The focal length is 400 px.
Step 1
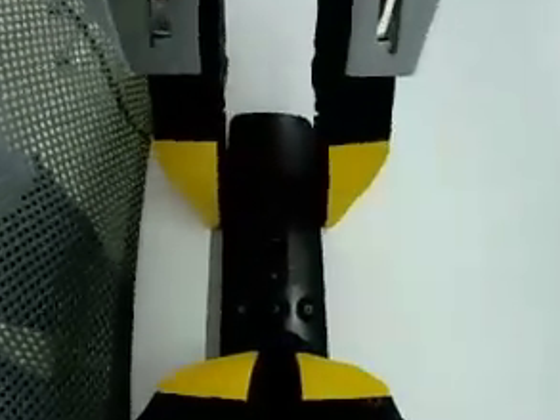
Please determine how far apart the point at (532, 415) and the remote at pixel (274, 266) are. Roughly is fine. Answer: 131 mm
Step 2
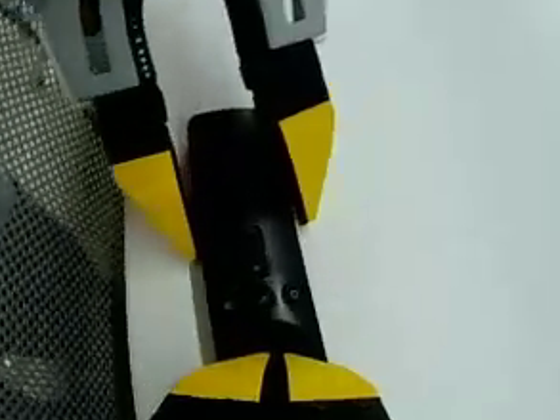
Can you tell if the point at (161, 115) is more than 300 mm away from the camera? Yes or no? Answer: no
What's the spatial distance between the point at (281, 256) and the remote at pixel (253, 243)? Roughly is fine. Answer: 11 mm
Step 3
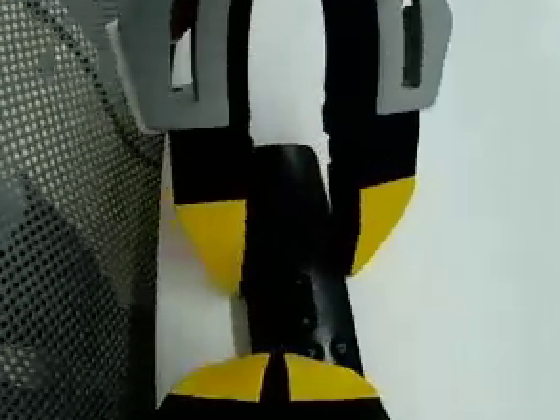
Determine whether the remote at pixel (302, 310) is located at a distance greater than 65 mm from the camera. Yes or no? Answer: yes
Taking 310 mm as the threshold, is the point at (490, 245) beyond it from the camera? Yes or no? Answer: no
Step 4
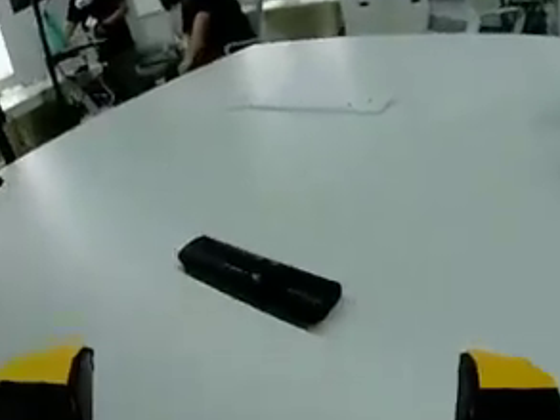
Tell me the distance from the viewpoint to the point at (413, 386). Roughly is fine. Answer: 208 mm
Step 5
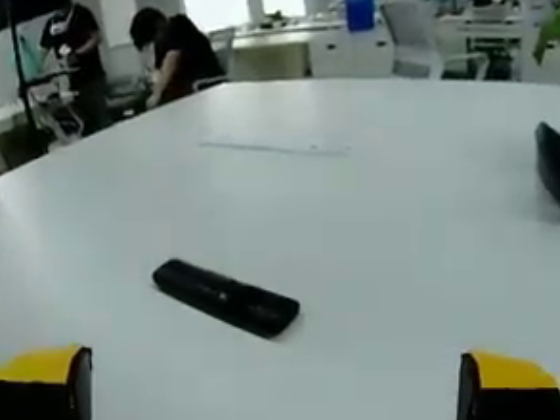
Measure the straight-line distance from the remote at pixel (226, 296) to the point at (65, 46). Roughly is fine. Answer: 2510 mm
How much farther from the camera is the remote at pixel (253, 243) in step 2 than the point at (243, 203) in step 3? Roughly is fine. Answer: 28 mm
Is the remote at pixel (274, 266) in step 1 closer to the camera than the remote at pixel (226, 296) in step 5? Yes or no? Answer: yes
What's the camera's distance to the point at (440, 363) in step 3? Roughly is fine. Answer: 145 mm
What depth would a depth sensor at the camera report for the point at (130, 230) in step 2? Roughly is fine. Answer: 159 mm
